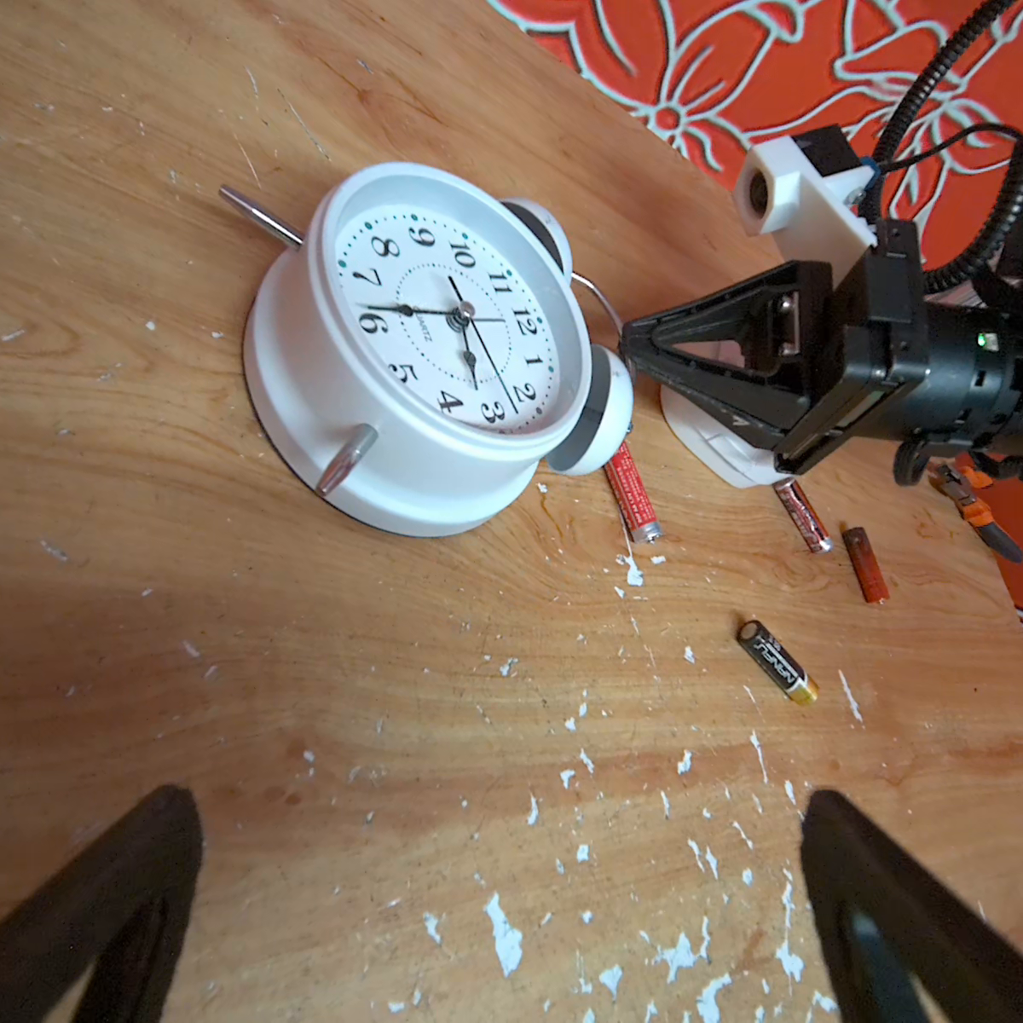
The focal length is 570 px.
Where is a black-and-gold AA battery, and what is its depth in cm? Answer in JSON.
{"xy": [757, 641], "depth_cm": 28.3}
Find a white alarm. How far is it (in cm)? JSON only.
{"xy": [422, 356], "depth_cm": 18.4}
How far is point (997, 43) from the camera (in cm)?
47.4
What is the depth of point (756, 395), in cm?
25.3
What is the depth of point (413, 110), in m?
0.297
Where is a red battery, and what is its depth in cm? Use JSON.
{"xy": [644, 527], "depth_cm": 26.3}
